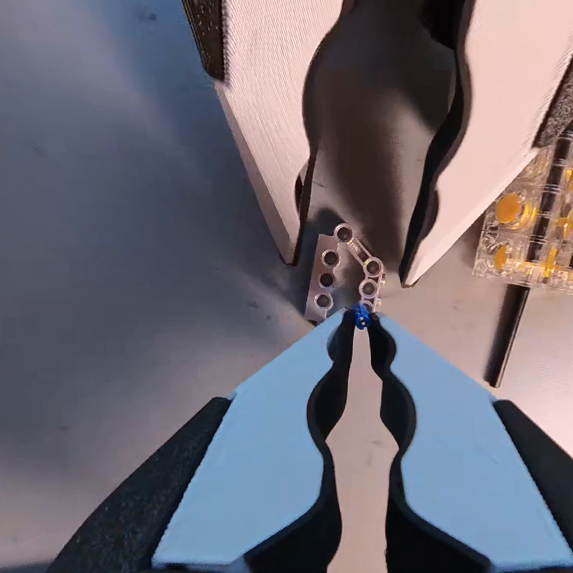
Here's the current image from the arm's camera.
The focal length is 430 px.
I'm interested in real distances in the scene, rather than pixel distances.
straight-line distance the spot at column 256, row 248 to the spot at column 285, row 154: 55 millimetres
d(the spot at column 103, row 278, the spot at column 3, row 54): 76 millimetres
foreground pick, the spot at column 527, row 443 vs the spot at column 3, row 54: The spot at column 527, row 443
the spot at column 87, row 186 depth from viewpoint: 179 millimetres
